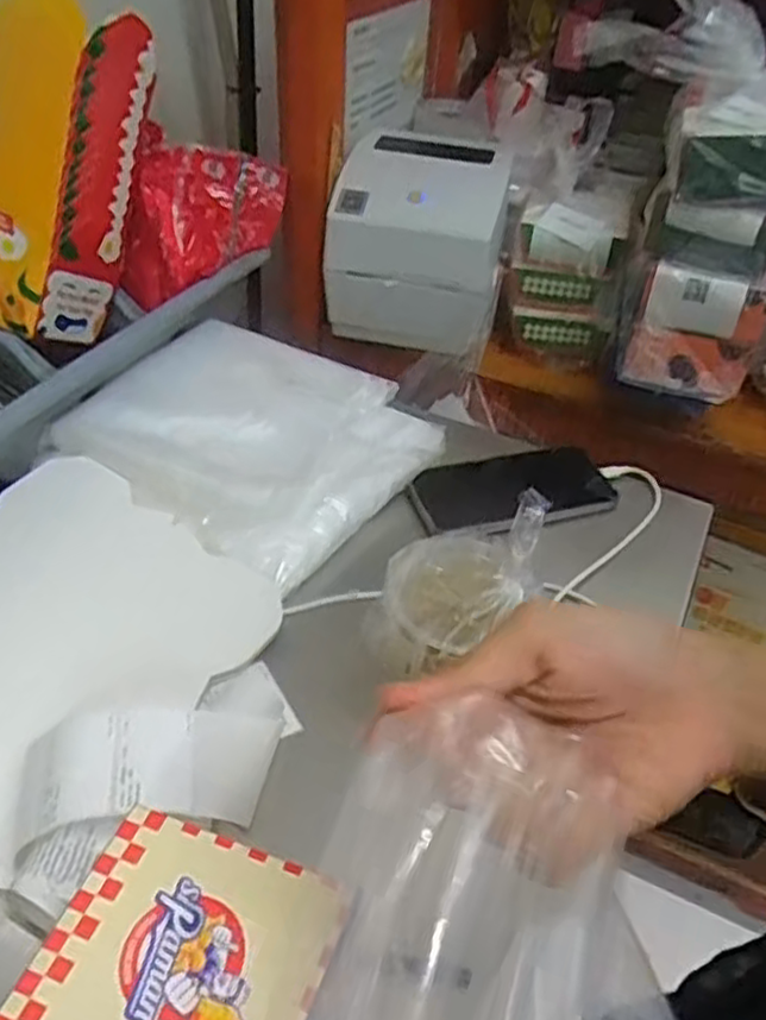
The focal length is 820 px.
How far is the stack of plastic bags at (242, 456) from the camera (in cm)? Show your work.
Edge pixels: (43, 454), (442, 428)
Real span ≈ 34.2 cm
Span in the image = √((442 − 43)² + (454 − 428)²) = 400 px
Distance = focal length × real span / span in the image = 820 × 34.2 / 400 = 70.1 cm
